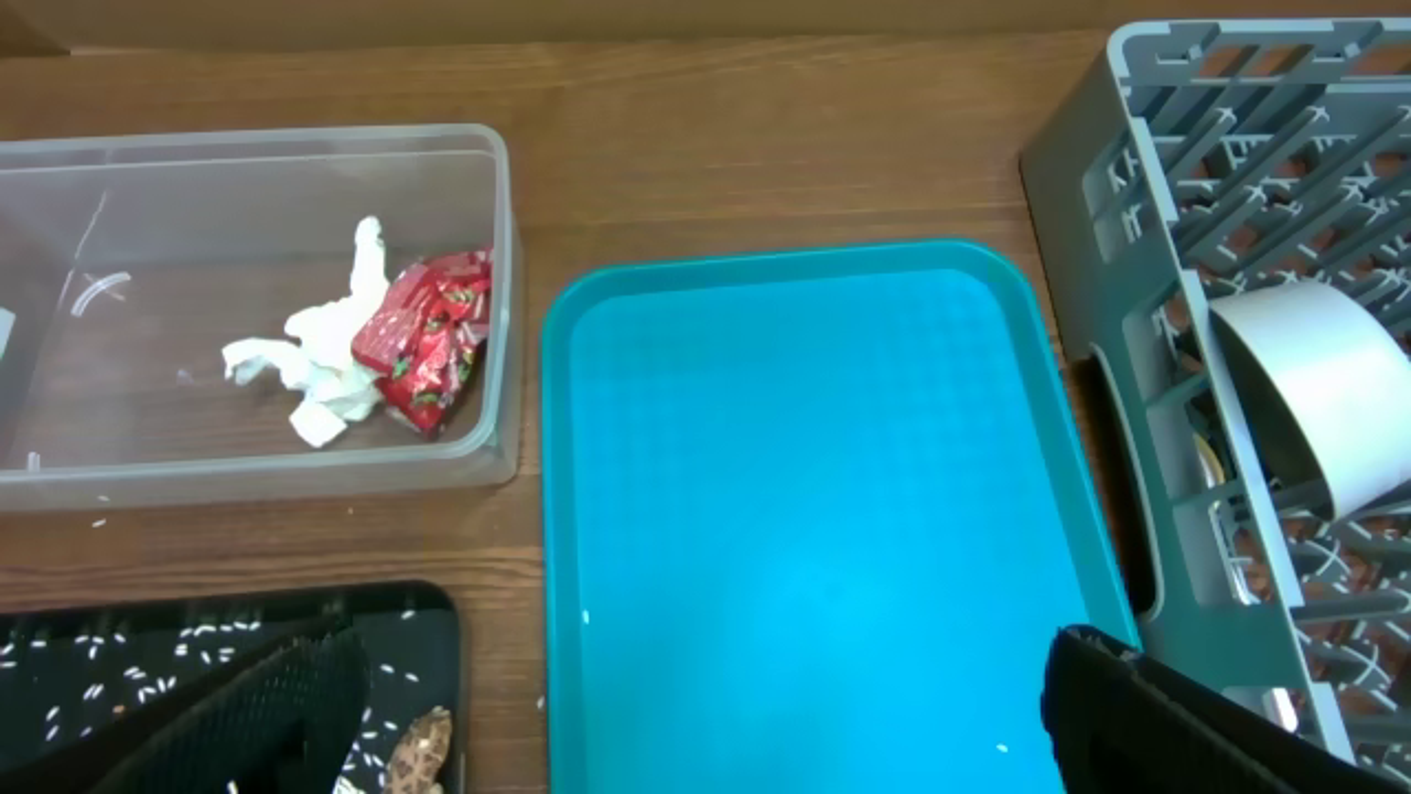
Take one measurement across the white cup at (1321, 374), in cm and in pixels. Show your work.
Actual size ≈ 10.1 cm
Opposite edges: (1290, 285), (1367, 501)
Size in pixels = √((1367 - 1290)² + (501 - 285)²) = 229 px
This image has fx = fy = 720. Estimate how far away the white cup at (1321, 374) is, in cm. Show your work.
Distance = focal length · actual size / size in pixels = 720 · 10.1 / 229 = 31.8 cm
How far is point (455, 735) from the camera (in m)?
0.352
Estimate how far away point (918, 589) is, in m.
0.388
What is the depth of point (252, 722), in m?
0.072
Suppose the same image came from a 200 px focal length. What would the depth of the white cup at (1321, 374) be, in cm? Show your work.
Distance = focal length · actual size / size in pixels = 200 · 10.1 / 229 = 8.8 cm
